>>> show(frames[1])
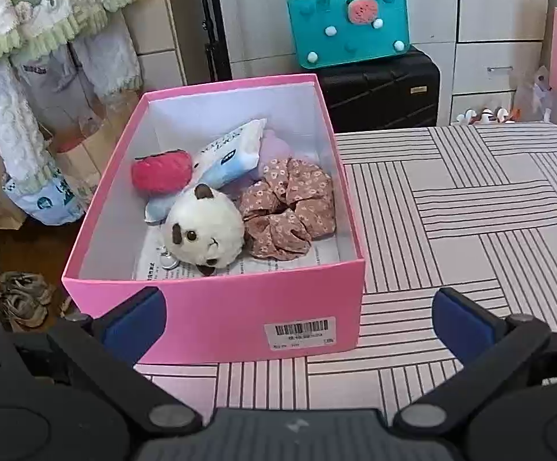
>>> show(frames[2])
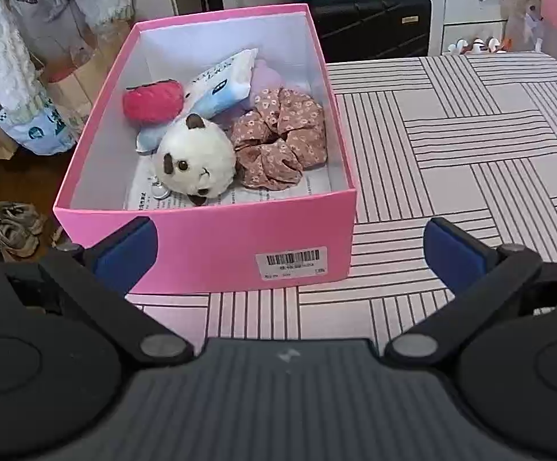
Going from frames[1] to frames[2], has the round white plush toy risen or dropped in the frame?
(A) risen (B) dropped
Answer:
A
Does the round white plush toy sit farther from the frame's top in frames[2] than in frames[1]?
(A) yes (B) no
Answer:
B
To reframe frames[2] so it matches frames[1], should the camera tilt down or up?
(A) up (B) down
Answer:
A
